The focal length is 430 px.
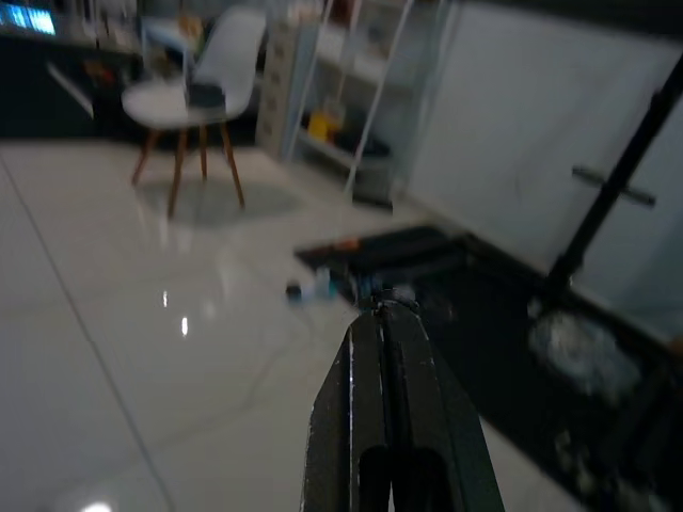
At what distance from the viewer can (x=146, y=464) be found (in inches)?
33.64

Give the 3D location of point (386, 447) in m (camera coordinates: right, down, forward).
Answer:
(0.007, 0.031, 0.069)

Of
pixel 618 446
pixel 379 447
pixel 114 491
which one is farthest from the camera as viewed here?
pixel 618 446

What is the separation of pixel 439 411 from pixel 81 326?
3.974 feet

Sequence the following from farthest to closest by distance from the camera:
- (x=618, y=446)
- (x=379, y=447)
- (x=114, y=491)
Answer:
(x=618, y=446) > (x=114, y=491) > (x=379, y=447)

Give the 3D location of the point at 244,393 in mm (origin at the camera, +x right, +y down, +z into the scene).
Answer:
(-238, 329, 1025)

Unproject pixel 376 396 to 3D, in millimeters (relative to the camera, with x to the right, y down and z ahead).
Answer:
(6, 25, 77)

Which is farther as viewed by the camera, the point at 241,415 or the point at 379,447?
the point at 241,415

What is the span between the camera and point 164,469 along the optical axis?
854mm

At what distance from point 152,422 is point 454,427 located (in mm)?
1007

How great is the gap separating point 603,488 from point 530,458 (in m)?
0.157

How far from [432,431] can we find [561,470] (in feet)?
4.050

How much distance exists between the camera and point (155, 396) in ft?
3.171

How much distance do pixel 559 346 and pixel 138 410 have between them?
1233 millimetres

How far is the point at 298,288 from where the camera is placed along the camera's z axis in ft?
4.435

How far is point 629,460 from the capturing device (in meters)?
1.034

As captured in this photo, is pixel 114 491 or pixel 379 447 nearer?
pixel 379 447

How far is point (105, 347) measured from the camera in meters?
1.036

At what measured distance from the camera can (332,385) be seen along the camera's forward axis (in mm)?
81

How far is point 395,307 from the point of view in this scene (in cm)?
9.3

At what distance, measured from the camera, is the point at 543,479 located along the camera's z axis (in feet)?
3.403

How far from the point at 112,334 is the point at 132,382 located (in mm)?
162

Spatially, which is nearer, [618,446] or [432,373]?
[432,373]
